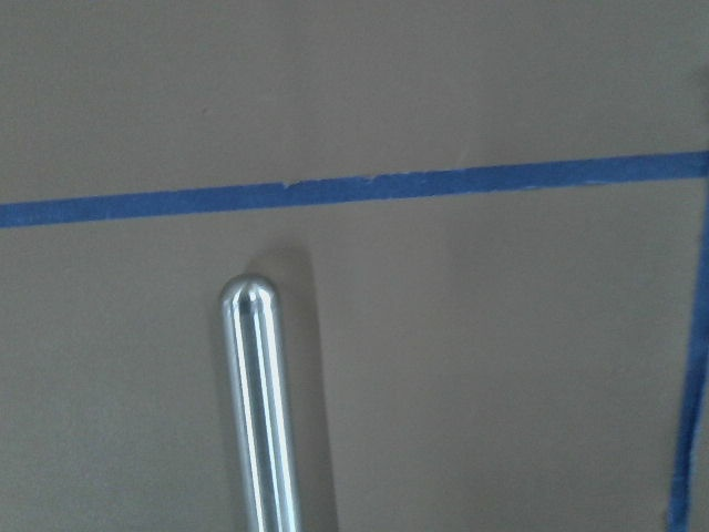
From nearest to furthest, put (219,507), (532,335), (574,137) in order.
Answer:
(574,137) → (532,335) → (219,507)

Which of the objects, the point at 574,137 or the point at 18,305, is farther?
the point at 18,305

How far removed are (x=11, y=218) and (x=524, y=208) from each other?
0.206 m

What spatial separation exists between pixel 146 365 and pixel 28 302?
0.186 feet

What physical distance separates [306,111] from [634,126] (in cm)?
11.9

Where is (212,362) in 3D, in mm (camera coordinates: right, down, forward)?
(-62, 40, 222)

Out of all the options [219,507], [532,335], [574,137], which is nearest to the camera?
[574,137]

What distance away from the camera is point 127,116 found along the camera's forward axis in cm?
19.6

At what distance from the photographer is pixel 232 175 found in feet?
0.656

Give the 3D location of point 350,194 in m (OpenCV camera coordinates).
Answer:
(-0.002, -0.029, 0.199)

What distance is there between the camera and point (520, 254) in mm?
201

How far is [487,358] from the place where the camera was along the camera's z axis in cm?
21.3

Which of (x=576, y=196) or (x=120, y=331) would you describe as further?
(x=120, y=331)

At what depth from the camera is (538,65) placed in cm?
18.2

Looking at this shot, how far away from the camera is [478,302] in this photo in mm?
207

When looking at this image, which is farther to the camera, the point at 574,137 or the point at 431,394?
the point at 431,394

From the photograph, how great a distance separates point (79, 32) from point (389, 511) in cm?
23.5

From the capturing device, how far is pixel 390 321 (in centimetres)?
21.2

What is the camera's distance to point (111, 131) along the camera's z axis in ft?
0.651

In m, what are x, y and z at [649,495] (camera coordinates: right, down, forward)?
(0.129, 0.100, 0.225)

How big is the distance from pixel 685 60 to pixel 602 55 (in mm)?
29

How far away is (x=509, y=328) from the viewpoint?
20.9 centimetres

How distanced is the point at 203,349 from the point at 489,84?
155 mm
